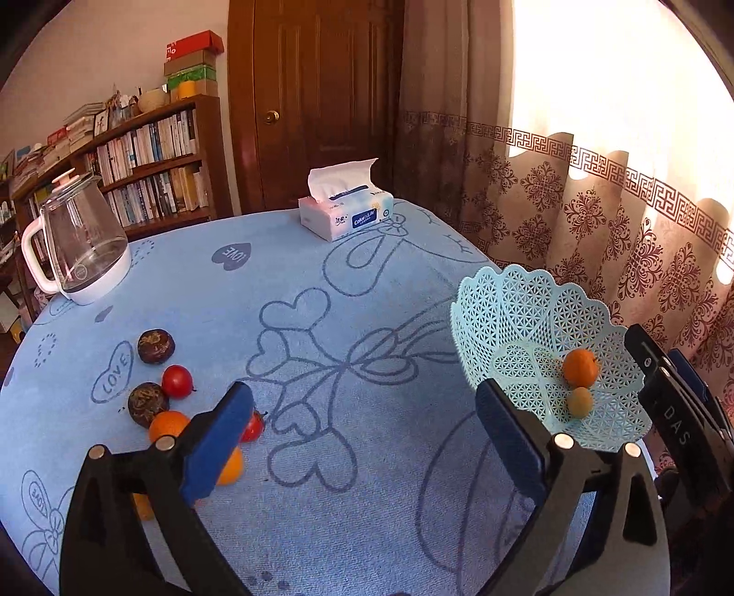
Input: Which is the more distant of the surface at (439, 337) and the surface at (473, 447)? Use a full sentence.
Output: Of the surface at (439, 337) and the surface at (473, 447), the more remote from the camera is the surface at (439, 337).
Input: How long would a straight line from the surface at (439, 337) to the surface at (529, 504) be? Roughly is fine. Use a full sentence.
Output: A string stretched from the surface at (439, 337) to the surface at (529, 504) would measure 0.17 metres.
Input: Work out how far the surface at (529, 504) is from the camera's viewpoint. Roughly is fine. Tell me briefly.
Output: The surface at (529, 504) sits 0.13 metres from the camera.
Input: Distance from camera: which is greater, the surface at (219, 167) or the surface at (351, 480)? Use a full sentence.
Output: In this photo, of the surface at (219, 167) and the surface at (351, 480), the more distant one is the surface at (219, 167).
Input: Find the distance between the surface at (491, 238) and the camera. Roughly is fine. Use a full sentence.
Output: Seen from the camera, the surface at (491, 238) lies at a depth of 0.78 metres.
Input: Estimate the camera's range to the surface at (371, 413). Roughly is fine. Answer in a sentence.
Output: The distance between the camera and the surface at (371, 413) comes out to 0.20 metres.
